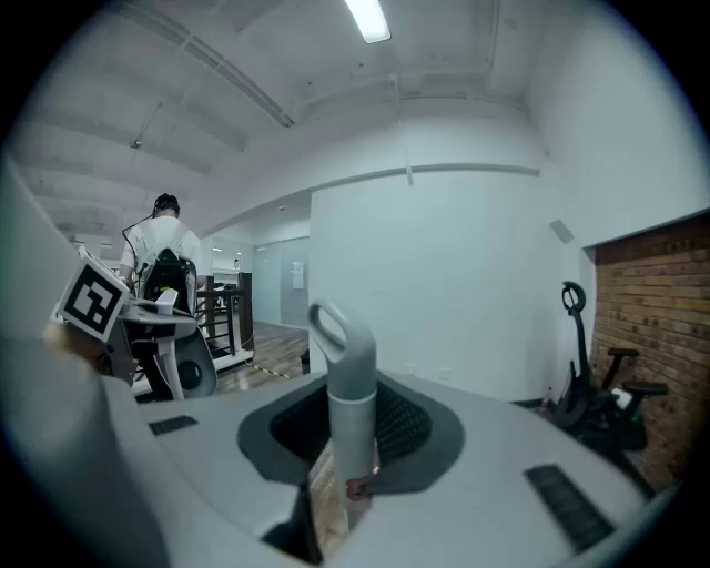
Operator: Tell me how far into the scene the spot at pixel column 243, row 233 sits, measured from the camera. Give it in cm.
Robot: It's about 414.2 centimetres away.
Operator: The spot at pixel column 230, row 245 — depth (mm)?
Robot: Close to 3874 millimetres.
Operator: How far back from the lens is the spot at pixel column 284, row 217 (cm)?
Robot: Around 396.8 centimetres.
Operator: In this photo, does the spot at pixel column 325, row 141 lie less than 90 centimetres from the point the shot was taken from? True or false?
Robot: False
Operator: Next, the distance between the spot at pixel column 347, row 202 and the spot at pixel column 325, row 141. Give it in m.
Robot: Around 0.893 metres, point to point.
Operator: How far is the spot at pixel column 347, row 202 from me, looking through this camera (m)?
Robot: It's 1.509 metres away.
